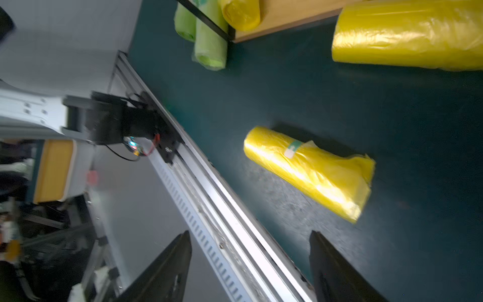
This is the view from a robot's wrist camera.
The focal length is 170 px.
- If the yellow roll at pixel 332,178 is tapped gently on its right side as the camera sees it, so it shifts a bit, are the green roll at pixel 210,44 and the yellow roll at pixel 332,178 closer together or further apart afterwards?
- Closer together
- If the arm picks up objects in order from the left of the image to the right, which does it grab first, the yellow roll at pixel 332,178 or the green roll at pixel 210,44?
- The green roll
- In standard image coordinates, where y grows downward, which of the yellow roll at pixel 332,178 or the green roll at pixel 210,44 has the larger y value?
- The yellow roll
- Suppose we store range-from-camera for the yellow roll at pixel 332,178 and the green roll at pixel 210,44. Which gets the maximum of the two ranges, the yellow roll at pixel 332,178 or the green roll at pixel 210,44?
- The green roll
